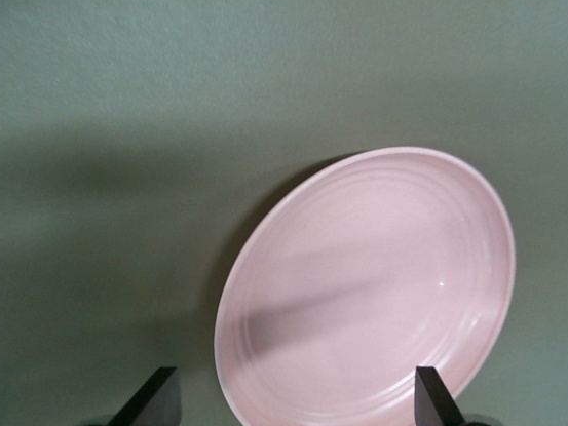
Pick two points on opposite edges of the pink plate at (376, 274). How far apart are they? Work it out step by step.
Actual size ≈ 19.2 cm
Edge pixels: (232, 410), (495, 193)
Size in pixels = √((495 − 232)² + (410 − 193)²) = 341 px
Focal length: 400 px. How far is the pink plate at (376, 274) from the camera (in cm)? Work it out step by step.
Depth = focal length × actual size / size in pixels = 400 × 19.2 / 341 = 22.5 cm
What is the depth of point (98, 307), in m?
0.189
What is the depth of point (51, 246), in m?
0.174
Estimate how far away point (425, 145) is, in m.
0.239
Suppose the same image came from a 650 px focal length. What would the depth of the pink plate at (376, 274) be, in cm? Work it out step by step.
Depth = focal length × actual size / size in pixels = 650 × 19.2 / 341 = 36.6 cm
